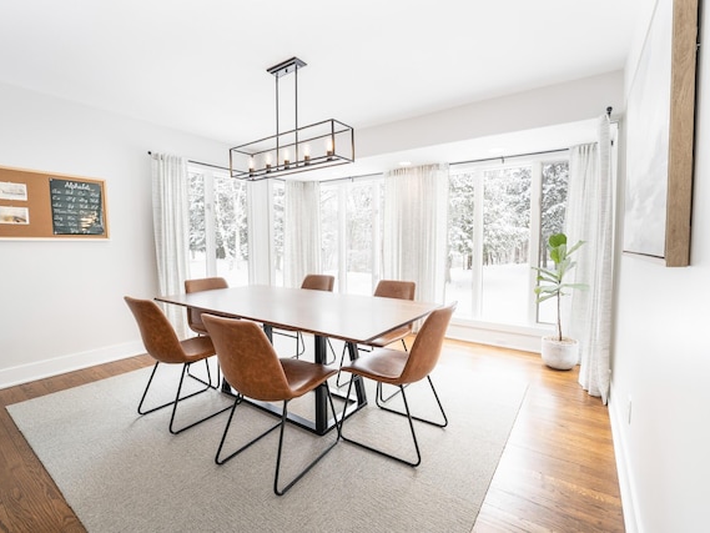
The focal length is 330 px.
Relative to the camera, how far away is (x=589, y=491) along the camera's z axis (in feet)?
5.25

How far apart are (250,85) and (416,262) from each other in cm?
267

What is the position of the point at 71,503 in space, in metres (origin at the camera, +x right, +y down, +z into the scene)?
(-1.35, 1.14, 1.67)

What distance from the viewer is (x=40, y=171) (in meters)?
3.22

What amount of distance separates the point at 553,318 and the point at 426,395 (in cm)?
202

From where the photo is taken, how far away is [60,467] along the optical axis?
1.93 meters

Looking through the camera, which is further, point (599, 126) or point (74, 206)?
point (74, 206)

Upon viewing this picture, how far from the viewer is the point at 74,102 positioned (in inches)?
133

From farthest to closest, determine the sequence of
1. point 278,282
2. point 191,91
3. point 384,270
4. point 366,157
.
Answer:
1. point 278,282
2. point 384,270
3. point 366,157
4. point 191,91

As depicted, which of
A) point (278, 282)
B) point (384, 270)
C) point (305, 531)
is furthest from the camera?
point (278, 282)

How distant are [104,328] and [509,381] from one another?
4131 mm

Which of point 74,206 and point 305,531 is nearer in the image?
point 305,531

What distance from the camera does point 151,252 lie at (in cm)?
400

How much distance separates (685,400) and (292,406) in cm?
229

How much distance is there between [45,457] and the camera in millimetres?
2025

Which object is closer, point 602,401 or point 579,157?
point 602,401

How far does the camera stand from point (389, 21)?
6.76 feet

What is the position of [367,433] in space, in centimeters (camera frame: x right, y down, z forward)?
(9, 108, 215)

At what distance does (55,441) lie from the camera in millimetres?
2190

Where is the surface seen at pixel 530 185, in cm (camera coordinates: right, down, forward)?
(204, -93, 371)

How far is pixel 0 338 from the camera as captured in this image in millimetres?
3084

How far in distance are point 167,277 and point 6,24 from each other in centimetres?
241

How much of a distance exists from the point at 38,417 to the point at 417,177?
13.7 feet
